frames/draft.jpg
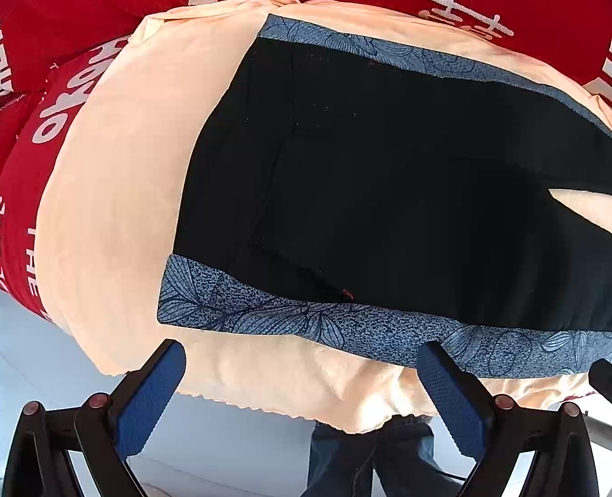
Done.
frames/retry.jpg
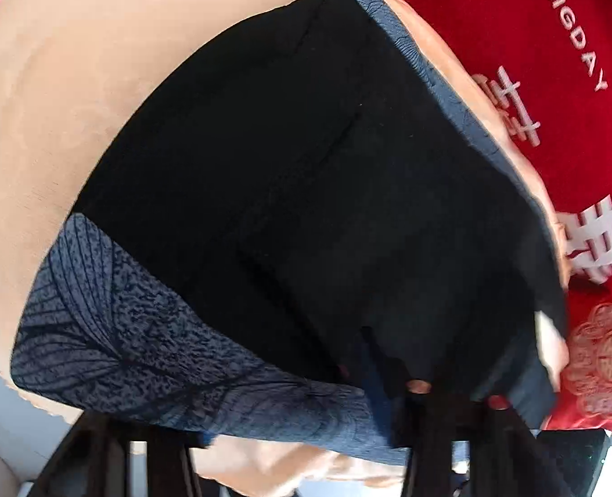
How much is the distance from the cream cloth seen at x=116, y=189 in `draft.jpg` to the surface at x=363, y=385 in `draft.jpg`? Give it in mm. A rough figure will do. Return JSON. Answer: {"answer_mm": 321}
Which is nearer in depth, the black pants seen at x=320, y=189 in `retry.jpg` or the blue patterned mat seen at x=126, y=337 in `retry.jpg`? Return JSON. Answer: {"answer": "blue patterned mat"}
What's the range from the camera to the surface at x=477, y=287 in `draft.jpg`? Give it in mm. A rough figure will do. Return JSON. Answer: {"answer_mm": 197}
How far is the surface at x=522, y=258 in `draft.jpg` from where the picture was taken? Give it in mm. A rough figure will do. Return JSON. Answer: {"answer_mm": 188}
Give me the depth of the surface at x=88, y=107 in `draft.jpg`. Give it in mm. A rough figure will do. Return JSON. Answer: {"answer_mm": 276}
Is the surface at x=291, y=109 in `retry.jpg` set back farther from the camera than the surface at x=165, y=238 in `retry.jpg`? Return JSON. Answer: {"answer": true}
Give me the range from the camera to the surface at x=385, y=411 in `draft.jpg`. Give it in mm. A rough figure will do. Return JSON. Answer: {"answer_mm": 219}
